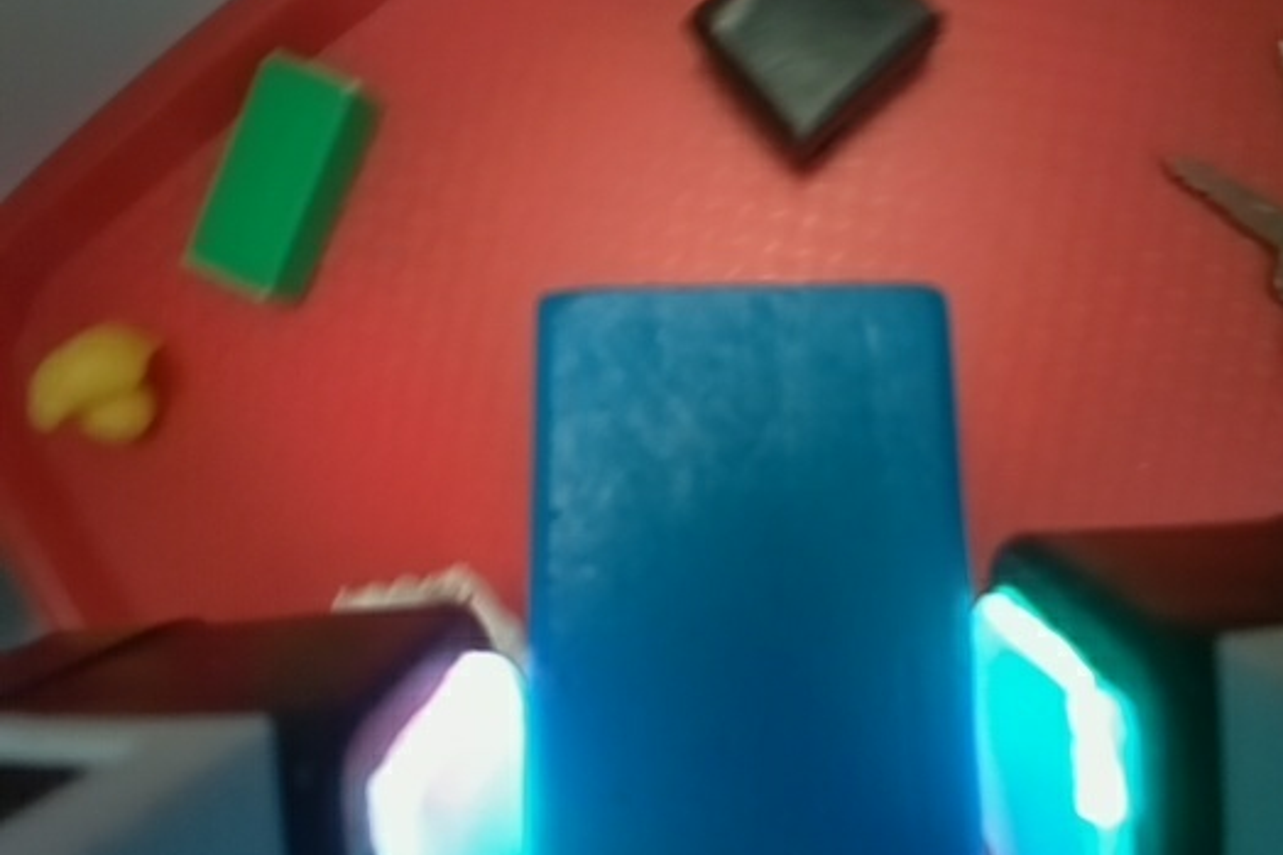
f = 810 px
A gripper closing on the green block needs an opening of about 31 millimeters.
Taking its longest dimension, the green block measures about 60 millimeters.
